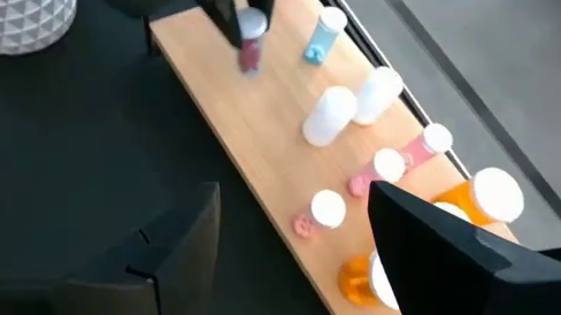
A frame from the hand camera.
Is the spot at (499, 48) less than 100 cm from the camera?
No

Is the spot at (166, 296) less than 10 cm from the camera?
Yes

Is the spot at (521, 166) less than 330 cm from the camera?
Yes

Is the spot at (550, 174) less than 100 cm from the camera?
No

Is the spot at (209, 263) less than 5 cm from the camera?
No

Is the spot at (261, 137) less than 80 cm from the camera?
Yes

